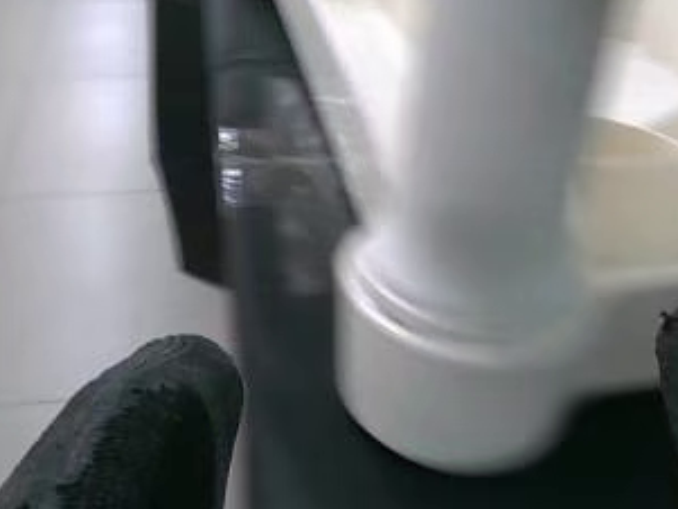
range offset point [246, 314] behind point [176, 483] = 18cm
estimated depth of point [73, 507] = 7cm
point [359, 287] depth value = 20cm
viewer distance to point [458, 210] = 17cm
